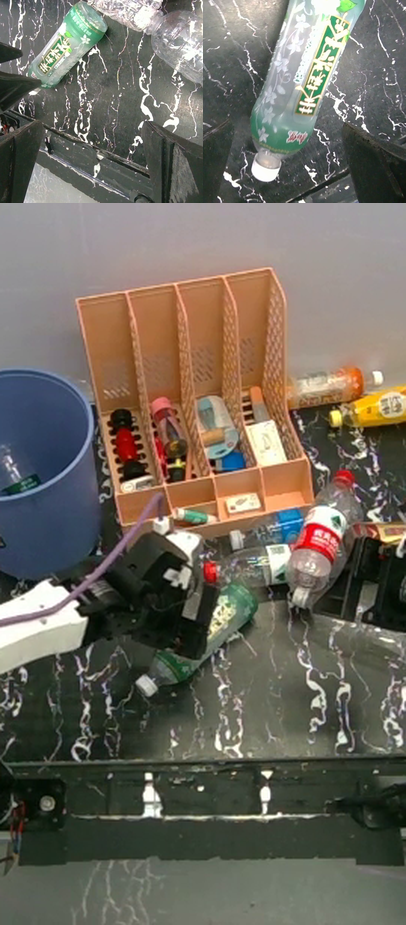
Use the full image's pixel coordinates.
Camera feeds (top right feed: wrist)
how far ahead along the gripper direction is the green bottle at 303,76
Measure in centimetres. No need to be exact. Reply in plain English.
In the gripper's forward direction, the gap from the tips to the green bottle at 303,76 measures 3 cm.

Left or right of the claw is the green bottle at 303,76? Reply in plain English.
The green bottle at 303,76 lies to the gripper's right.

